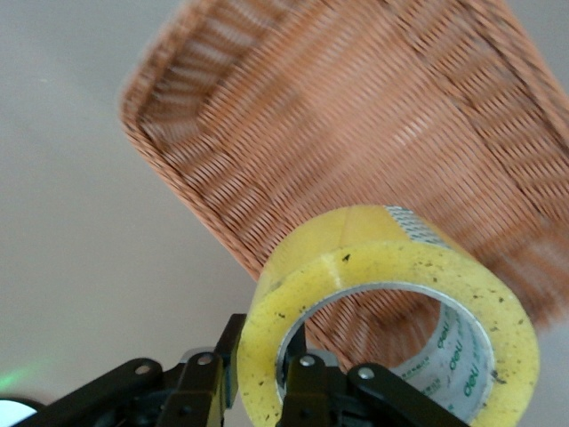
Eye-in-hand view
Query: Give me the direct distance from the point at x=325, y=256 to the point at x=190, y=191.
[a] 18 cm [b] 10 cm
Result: a
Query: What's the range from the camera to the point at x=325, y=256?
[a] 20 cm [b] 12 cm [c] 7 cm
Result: b
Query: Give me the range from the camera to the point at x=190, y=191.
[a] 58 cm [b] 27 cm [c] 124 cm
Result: b
